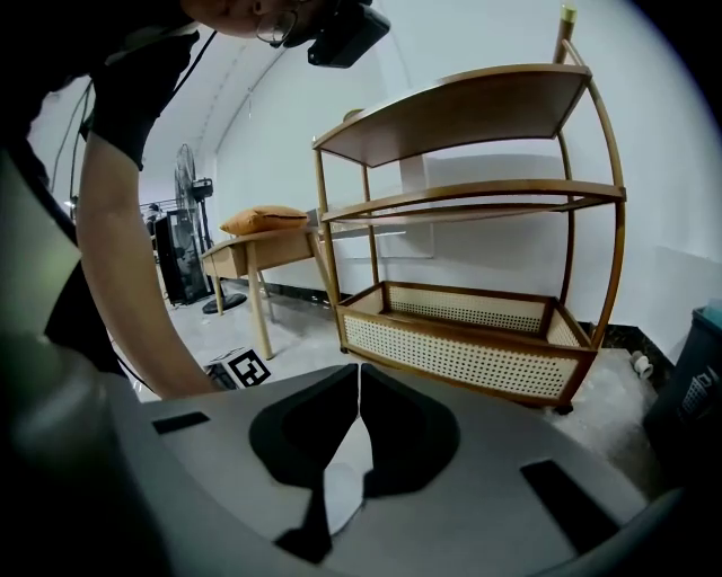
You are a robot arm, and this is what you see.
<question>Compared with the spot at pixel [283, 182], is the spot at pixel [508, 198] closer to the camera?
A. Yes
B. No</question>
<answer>A.</answer>
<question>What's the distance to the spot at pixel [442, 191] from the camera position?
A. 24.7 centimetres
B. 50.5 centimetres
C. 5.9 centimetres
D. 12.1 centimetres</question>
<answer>A.</answer>
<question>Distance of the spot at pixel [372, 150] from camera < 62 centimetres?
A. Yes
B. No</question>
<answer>A.</answer>
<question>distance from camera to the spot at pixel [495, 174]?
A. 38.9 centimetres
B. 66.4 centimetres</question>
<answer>A.</answer>
